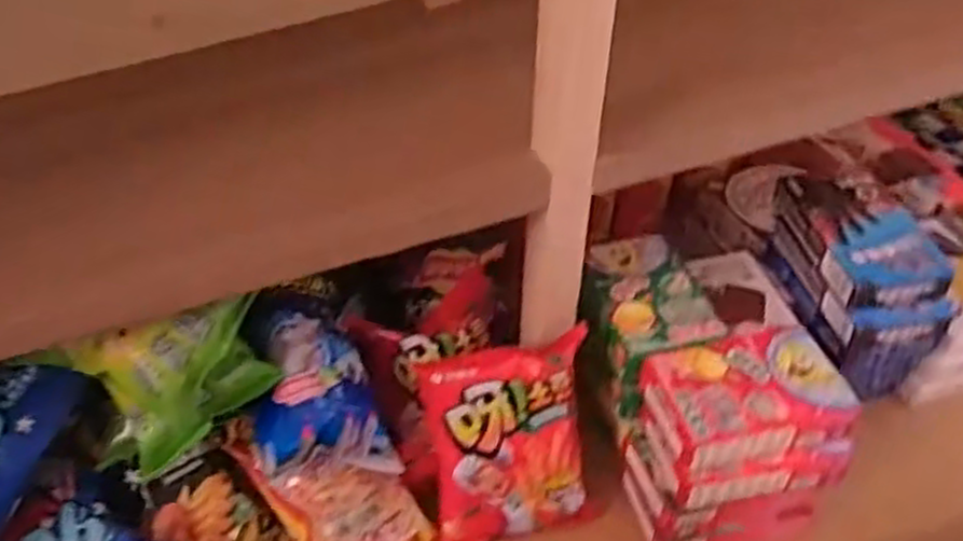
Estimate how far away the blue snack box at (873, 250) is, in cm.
76.5
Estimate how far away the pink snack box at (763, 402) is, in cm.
68.6
